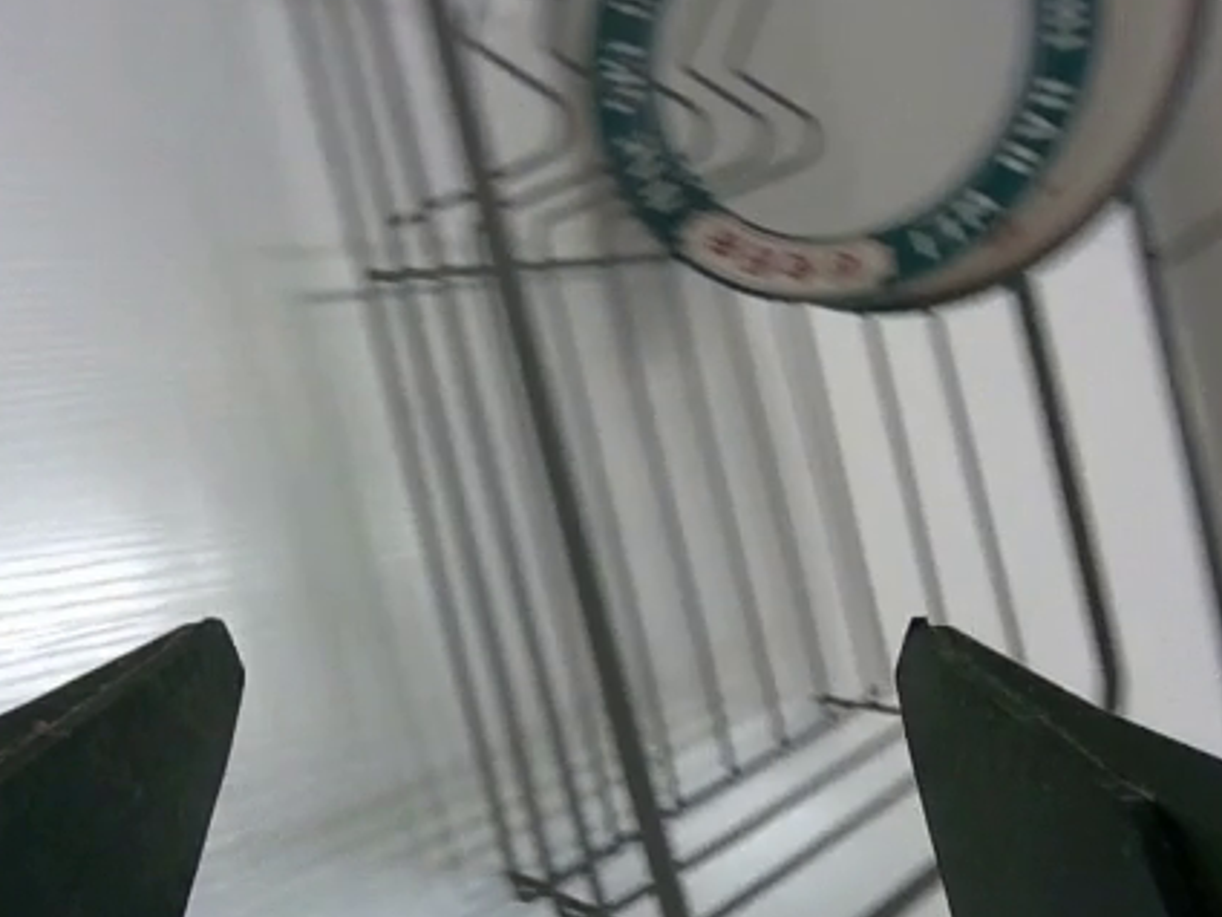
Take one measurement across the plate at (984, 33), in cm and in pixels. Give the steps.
Real size: about 20.4 cm
Edge pixels: (592, 63), (1185, 63)
Size in pixels = 1185 - 592 = 593 px
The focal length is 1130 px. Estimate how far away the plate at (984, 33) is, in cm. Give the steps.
Distance = focal length * real size / size in pixels = 1130 * 20.4 / 593 = 38.9 cm
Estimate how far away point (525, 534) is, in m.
0.379
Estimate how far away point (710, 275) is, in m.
0.423
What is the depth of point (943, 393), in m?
0.574
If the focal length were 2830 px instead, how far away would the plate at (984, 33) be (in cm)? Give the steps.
Distance = focal length * real size / size in pixels = 2830 * 20.4 / 593 = 97.4 cm
